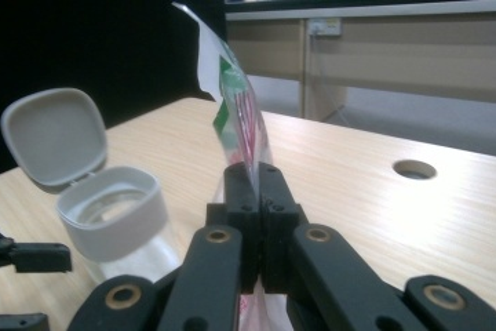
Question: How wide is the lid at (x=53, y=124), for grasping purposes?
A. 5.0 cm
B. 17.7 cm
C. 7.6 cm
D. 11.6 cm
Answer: C. 7.6 cm

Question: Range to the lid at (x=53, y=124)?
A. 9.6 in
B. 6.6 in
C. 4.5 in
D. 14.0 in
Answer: A. 9.6 in

